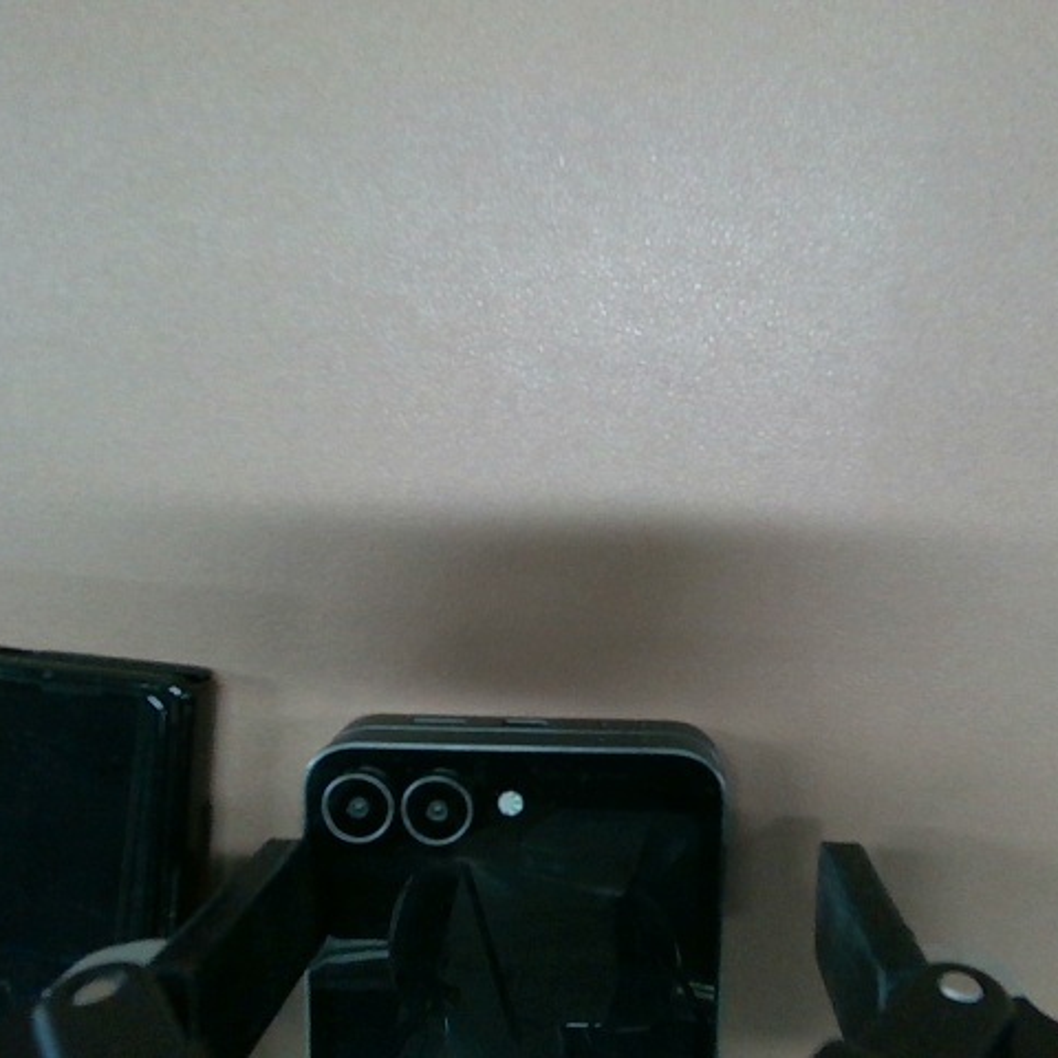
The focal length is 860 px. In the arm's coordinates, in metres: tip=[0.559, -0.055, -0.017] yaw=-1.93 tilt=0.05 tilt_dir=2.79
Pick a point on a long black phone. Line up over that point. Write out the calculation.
Long black phone: at (42, 816)
Spot straight below the gripper: (568, 861)
Offset right in the image ≈ -0.089 m
Offset up in the image ≈ 0.019 m
Image right, in the arm's axes = (cos(yaw), sin(yaw)) = (cos(-1.93), sin(-1.93)) = (-0.352, -0.936)
Image up, in the arm's axes = (-sin(yaw), cos(yaw)) = (0.936, -0.352)
Move = offset right × image right + offset up × image up = -0.089 × (-0.352, -0.936) + 0.019 × (0.936, -0.352) = (0.049, 0.077) m
New position = tip + move = (0.559, -0.055) + (0.049, 0.077) = (0.608, 0.022) m
Length of the move = √(0.049² + 0.077²) = 0.091 m
Lined up before the move (within 0.02 m)? 0.091 ≥ 0.02, so no
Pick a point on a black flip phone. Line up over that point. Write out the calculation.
Black flip phone: at (516, 869)
Spot straight below the gripper: (568, 861)
Offset right in the image ≈ -0.007 m
Offset up in the image ≈ 0.010 m
Image right, in the arm's axes = (cos(yaw), sin(yaw)) = (cos(-1.93), sin(-1.93)) = (-0.352, -0.936)
Image up, in the arm's axes = (-sin(yaw), cos(yaw)) = (0.936, -0.352)
Move = offset right × image right + offset up × image up = -0.007 × (-0.352, -0.936) + 0.010 × (0.936, -0.352) = (0.012, 0.003) m
New position = tip + move = (0.559, -0.055) + (0.012, 0.003) = (0.571, -0.052) m
Length of the move = √(0.012² + 0.003²) = 0.012 m
Lined up before the move (within 0.02 m)? 0.012 < 0.02, so yes
